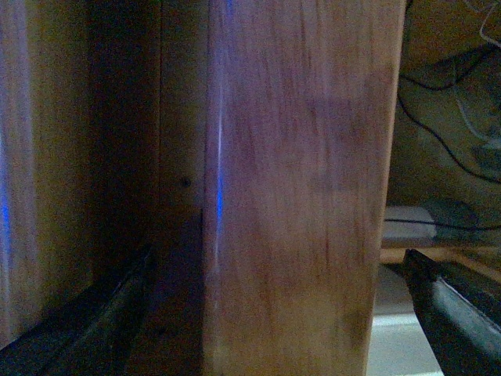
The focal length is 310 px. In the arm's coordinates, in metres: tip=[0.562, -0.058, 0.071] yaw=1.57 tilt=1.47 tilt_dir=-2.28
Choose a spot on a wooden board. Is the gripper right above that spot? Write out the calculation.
Wooden board: at (304, 179)
Spot straight below the gripper: (277, 258)
Gap right in the image ~ 0.026 m
Gap up in the image ~ 0.021 m
Image right, in the arm's axes = (cos(yaw), sin(yaw)) = (cos(1.57), sin(1.57)) = (0.001, 1.000)
Image up, in the arm's axes = (-sin(yaw), cos(yaw)) = (-1.000, 0.001)
Move = gap right * image right + gap up * image up = 0.026 * (0.001, 1.000) + 0.021 * (-1.000, 0.001) = (-0.021, 0.026) m
New position = tip + move = (0.562, -0.058) + (-0.021, 0.026) = (0.541, -0.032) m
Distance to move = sqrt((-0.021)**2 + 0.026**2) = 0.033 m
Lined up (within 0.02 m)? 0.033 >= 0.02, so no
